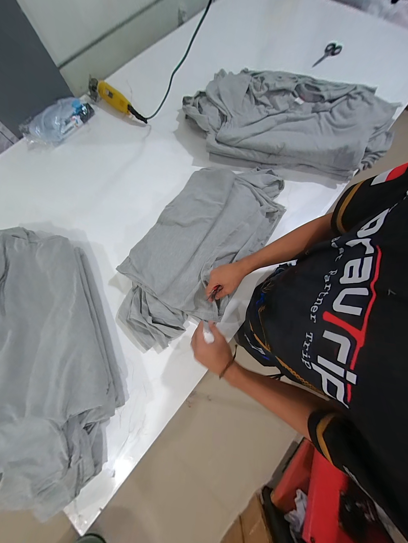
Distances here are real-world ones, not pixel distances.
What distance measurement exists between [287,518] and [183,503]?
28.92 inches

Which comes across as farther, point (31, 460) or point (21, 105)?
point (21, 105)

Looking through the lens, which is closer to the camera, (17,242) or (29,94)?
(17,242)

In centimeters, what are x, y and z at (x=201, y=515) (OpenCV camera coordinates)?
(-2.1, 173.0, 122.8)

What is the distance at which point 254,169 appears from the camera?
2.241 ft

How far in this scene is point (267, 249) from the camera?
462 millimetres

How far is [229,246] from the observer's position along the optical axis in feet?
1.910

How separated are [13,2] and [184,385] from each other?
136.1 centimetres

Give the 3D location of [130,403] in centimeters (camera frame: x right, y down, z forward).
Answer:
(-21.0, 37.8, 49.6)

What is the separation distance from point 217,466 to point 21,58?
2655mm

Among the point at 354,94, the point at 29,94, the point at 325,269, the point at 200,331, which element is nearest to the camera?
the point at 325,269

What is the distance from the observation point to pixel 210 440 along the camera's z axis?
5.016 ft

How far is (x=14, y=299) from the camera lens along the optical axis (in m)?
0.469

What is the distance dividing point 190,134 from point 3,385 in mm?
1007

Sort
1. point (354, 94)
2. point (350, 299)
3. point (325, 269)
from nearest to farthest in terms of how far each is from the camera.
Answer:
point (350, 299) → point (325, 269) → point (354, 94)

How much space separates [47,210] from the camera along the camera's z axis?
67.7cm

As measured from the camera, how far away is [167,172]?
725 mm

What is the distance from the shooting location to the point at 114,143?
73.7 cm

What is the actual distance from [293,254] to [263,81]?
68.7 cm

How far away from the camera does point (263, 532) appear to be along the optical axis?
0.885 metres

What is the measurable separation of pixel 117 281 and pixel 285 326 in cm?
52.4

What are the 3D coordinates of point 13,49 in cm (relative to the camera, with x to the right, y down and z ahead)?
(-69.0, -80.7, 62.9)

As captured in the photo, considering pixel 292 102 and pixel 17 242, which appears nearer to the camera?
pixel 17 242
